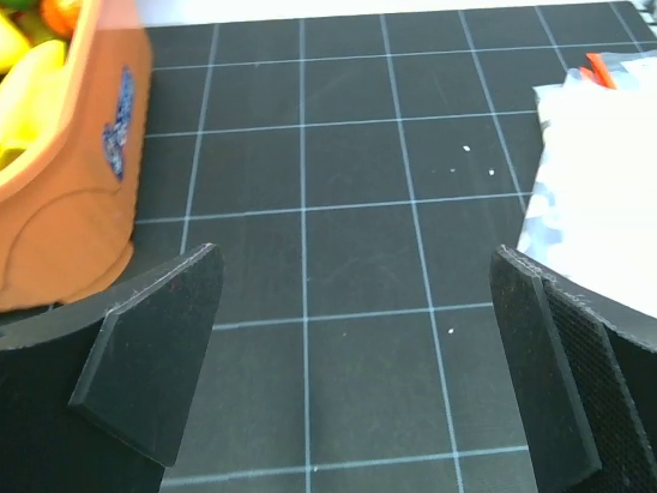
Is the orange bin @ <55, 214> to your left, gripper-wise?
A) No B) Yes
B
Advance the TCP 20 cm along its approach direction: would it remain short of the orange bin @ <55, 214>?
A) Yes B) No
B
